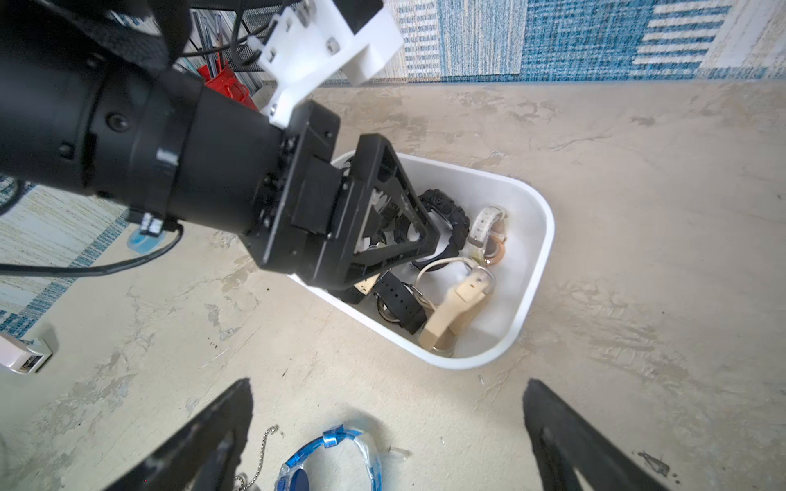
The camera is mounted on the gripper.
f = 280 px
Q: Align with the blue watch at (332, 463): left or right?
A: Left
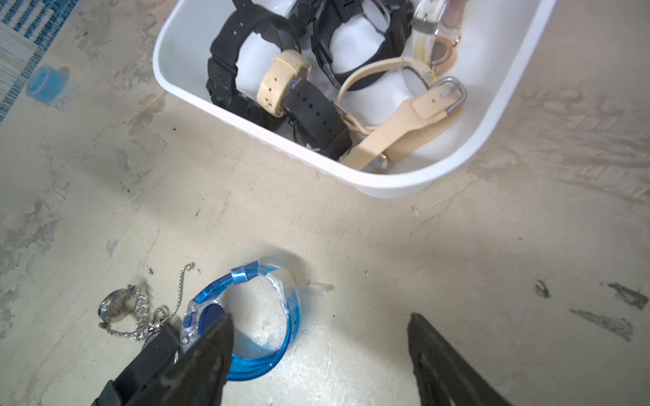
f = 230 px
Q: Align with the storage box at (387, 183): left or right?
A: Right
